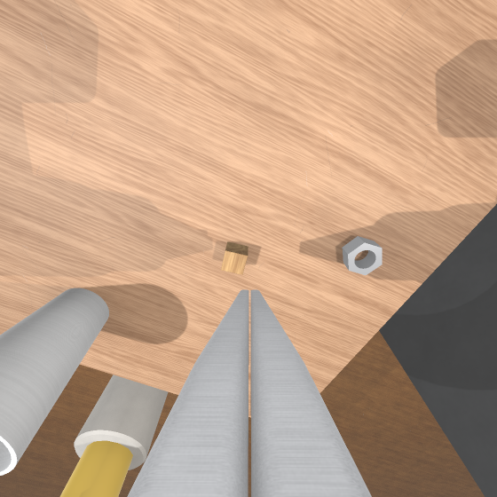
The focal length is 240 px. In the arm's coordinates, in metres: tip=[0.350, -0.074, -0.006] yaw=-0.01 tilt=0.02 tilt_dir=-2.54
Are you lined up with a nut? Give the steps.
Nut: pixel (365, 263)
Spot straight below the gripper: (250, 246)
Error right in the picture ≈ 0.094 m
Error up in the picture ≈ -0.010 m
Picture right, in the arm's axes = (cos(yaw), sin(yaw)) = (cos(-0.01), sin(-0.01)) = (1.000, -0.010)
Picture up, in the arm's axes = (-sin(yaw), cos(yaw)) = (0.010, 1.000)
Move = error right × picture right + error up × picture up = 0.094 × (1.000, -0.010) + (-0.010) × (0.010, 1.000) = (0.094, -0.011) m
Target = tip + move = (0.350, -0.074) + (0.094, -0.011) = (0.444, -0.085) m
Length of the move = √(0.094² + (-0.011)²) = 0.095 m
Lined up (within 0.02 m)? 0.095 ≥ 0.02, so no
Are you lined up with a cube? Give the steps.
Cube: pixel (234, 258)
Spot straight below the gripper: (250, 246)
Error right in the picture ≈ -0.012 m
Error up in the picture ≈ -0.002 m
Picture right, in the arm's axes = (cos(yaw), sin(yaw)) = (cos(-0.01), sin(-0.01)) = (1.000, -0.010)
Picture up, in the arm's axes = (-sin(yaw), cos(yaw)) = (0.010, 1.000)
Move = error right × picture right + error up × picture up = -0.012 × (1.000, -0.010) + (-0.002) × (0.010, 1.000) = (-0.012, -0.002) m
Target = tip + move = (0.350, -0.074) + (-0.012, -0.002) = (0.338, -0.076) m
Length of the move = √((-0.012)² + (-0.002)²) = 0.012 m
Lined up (within 0.02 m)? 0.012 < 0.02, so yes
